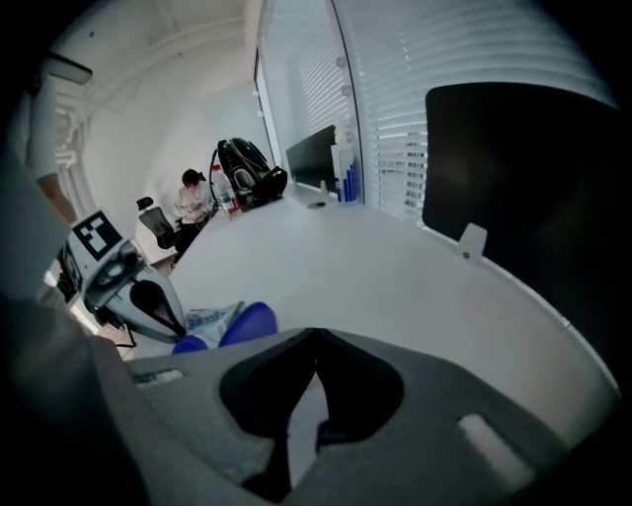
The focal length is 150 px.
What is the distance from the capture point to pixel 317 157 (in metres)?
0.558

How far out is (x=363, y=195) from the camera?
429 millimetres

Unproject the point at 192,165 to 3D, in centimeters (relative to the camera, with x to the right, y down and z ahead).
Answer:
(-182.6, -125.9, 160.4)

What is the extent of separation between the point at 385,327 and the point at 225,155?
3.106ft

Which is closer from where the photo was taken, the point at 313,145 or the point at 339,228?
the point at 339,228

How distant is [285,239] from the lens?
333 mm

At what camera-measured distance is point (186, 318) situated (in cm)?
17.1

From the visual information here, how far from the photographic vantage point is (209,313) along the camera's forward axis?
0.178 metres

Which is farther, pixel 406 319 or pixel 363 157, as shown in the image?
pixel 363 157

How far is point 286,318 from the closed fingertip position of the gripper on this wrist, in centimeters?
7.7

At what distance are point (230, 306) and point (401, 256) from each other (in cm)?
27.3

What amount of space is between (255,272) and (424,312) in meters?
0.261

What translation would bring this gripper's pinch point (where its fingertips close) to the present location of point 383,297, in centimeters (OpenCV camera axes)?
(8.8, 0.4, 6.5)

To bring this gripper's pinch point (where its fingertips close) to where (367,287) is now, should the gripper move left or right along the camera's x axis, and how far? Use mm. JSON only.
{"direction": "right", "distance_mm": 74}

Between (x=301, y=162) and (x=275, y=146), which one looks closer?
(x=301, y=162)

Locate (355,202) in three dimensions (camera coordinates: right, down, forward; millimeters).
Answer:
(118, -154, 440)

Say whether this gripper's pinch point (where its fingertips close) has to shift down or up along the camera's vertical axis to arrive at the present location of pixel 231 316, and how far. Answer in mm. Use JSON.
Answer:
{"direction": "down", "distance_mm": 30}

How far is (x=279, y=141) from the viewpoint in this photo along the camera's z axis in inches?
44.03

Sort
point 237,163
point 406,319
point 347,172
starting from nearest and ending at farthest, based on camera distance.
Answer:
point 406,319 → point 347,172 → point 237,163

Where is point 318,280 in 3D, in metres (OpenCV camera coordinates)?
(0.001, 0.041, 0.216)

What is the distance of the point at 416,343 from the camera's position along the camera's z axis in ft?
0.389

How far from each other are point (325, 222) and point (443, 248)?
0.264 meters

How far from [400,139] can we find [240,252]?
43.6cm

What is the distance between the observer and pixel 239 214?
1.817 ft

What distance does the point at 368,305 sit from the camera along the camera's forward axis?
167mm

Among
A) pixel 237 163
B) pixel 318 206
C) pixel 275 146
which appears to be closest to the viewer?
pixel 318 206

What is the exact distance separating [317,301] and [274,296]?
0.210ft
